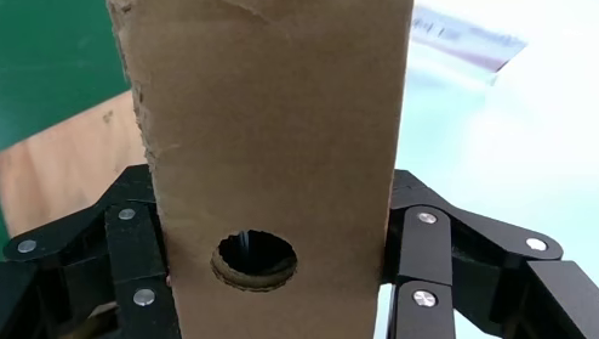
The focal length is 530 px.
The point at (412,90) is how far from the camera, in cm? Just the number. 62.5
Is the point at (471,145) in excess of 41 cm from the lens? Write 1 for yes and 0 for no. 1
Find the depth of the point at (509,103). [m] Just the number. 0.610
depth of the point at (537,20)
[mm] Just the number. 619
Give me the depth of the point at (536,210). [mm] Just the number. 604
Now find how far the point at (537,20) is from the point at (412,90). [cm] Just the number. 15.4
